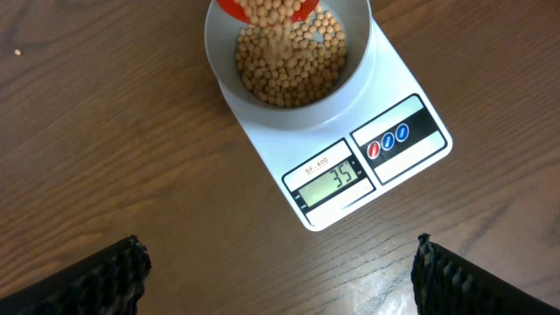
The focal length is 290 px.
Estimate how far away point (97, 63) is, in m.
0.315
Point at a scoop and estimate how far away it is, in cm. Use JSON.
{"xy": [238, 14], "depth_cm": 18.1}
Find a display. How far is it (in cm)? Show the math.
Location: (329, 183)
Opposite edges: (304, 198), (352, 169)
Apparent span = sqrt((352 - 304)^2 + (198 - 169)^2) = 56 px
Physical span: about 5.1 cm
Depth = focal length * physical span / apparent span = 290 * 5.1 / 56 = 26.4 cm
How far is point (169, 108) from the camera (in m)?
0.300
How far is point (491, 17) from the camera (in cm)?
25.8
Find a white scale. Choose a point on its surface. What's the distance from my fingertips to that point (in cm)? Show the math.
Where the fingertips would meet: at (279, 258), depth: about 9.5 cm
White scale: at (337, 162), depth: about 25.5 cm
Forward = object depth - fingertip depth = 25.5 - 9.5 = 16.0 cm
Right of the fingertips: about 5.0 cm
Down from the fingertips: about -3.0 cm
Distance = sqrt(forward^2 + right^2 + down^2) = sqrt(16.0^2 + 5.0^2 + (-3.0)^2) = 17.0 cm
